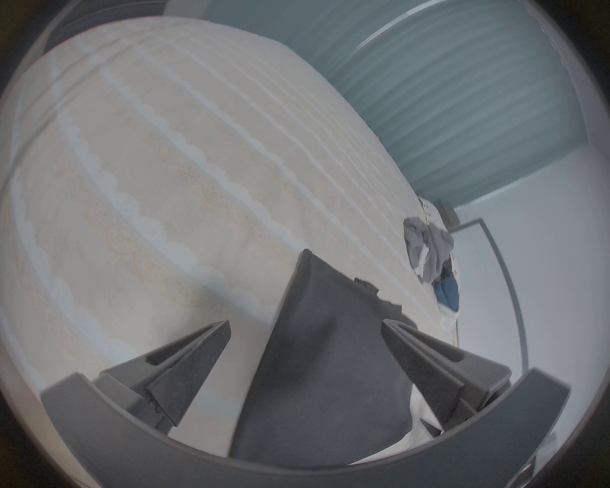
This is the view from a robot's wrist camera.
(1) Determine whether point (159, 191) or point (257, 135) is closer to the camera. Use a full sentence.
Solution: Of point (257, 135) and point (159, 191), the one nearer the lens is point (159, 191).
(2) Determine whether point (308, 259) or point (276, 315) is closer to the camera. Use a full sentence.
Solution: Of point (276, 315) and point (308, 259), the one nearer the lens is point (276, 315).
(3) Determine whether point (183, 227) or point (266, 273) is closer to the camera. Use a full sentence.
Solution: Of point (266, 273) and point (183, 227), the one nearer the lens is point (183, 227).
